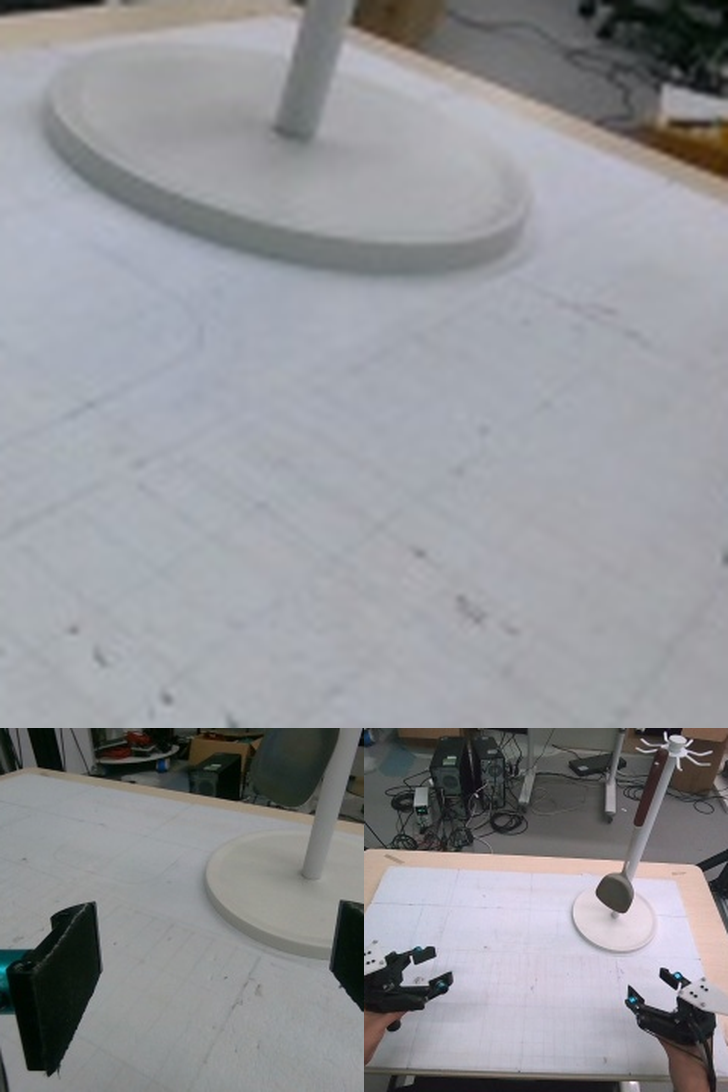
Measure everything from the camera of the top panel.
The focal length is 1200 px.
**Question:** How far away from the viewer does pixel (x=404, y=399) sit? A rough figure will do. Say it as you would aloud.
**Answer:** three hundred sixty-seven millimetres

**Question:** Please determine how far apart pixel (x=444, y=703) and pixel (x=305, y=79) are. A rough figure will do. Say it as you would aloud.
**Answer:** three hundred one millimetres

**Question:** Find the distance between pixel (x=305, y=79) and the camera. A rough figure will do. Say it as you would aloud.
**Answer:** four hundred ninety-two millimetres

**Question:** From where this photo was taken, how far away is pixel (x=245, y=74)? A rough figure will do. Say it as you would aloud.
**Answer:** five hundred sixty millimetres

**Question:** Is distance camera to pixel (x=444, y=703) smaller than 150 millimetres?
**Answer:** no

